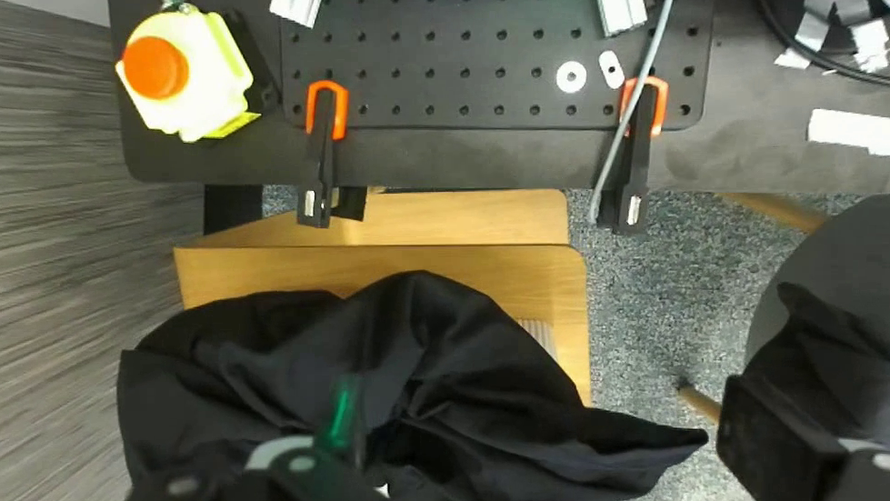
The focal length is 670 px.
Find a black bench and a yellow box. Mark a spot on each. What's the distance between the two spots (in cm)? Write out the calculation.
Black bench: pixel (470, 162), depth ≈ 49.7 cm
Yellow box: pixel (202, 84), depth ≈ 46.5 cm
Offset across the image ≈ 19.5 cm
Depth offset = 49.7 - 46.5 = 3.2 cm
Total distance = sqrt(offset across the image^2 + depth offset^2) = sqrt(19.5^2 + 3.2^2) = 19.8 cm
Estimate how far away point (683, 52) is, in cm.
44.5
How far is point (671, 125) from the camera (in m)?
0.462
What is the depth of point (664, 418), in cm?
133.7
